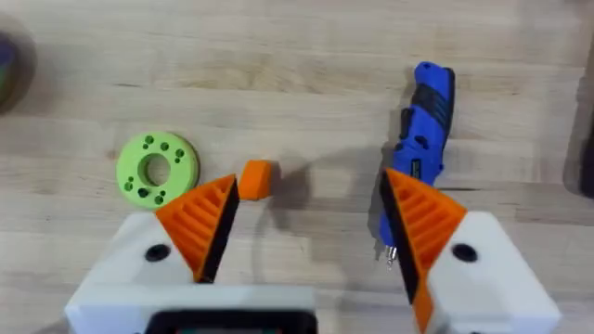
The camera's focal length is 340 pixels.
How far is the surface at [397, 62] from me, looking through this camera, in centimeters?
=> Roughly 40.3 cm from the viewpoint.
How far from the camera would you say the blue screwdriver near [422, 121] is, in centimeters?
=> About 36.1 cm.
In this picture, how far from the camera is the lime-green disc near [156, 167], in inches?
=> Around 15.8 in.
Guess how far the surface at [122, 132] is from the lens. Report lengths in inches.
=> About 16.0 in.
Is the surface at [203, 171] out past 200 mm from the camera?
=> yep
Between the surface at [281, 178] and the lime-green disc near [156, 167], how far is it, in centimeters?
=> It's about 14.9 cm.
